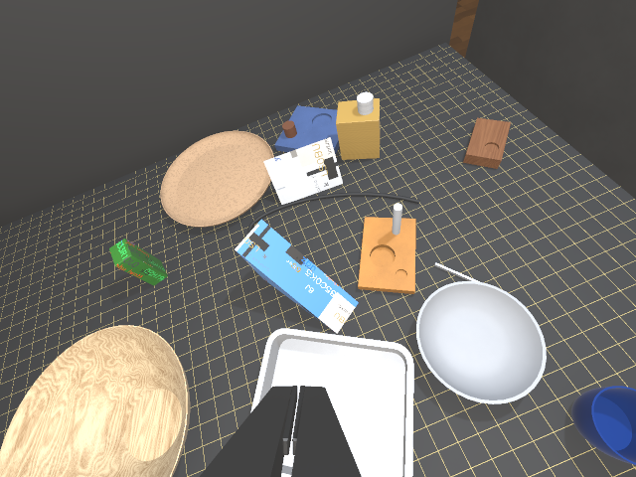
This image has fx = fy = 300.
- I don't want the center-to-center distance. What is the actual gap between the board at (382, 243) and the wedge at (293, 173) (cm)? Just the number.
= 7.9
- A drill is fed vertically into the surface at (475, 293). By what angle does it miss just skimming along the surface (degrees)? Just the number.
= 36
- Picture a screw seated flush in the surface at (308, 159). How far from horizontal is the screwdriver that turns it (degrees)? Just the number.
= 26
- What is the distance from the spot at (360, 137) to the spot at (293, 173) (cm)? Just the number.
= 11.4
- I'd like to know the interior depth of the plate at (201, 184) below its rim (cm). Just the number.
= 1.4
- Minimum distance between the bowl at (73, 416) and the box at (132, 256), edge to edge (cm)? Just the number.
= 8.7
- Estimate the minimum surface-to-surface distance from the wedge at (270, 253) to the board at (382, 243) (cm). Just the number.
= 1.5
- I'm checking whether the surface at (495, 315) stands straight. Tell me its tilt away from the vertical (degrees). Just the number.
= 54
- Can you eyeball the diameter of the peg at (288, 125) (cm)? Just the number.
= 2.2
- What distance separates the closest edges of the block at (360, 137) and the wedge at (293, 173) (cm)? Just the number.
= 2.0
